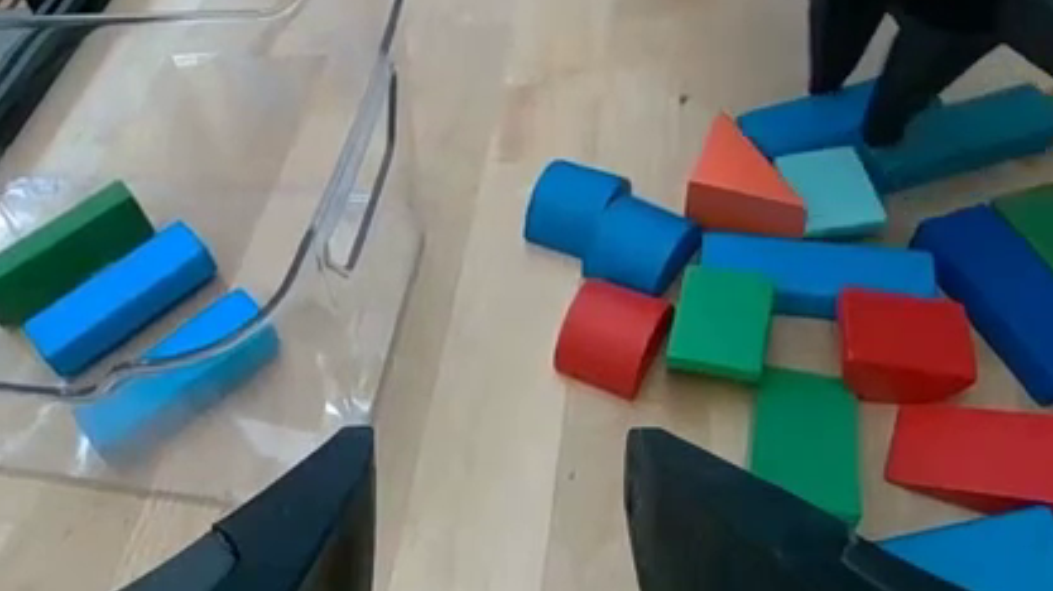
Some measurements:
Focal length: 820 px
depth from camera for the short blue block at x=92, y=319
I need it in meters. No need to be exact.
Approximately 0.31 m.
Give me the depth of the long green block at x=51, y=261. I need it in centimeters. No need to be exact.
Roughly 33 cm from the viewpoint.
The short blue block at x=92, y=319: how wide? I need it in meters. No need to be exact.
About 0.03 m.
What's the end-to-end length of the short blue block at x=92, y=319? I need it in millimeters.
74 mm, roughly.
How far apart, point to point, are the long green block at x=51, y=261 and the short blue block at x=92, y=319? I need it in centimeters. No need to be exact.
My estimate is 4 cm.
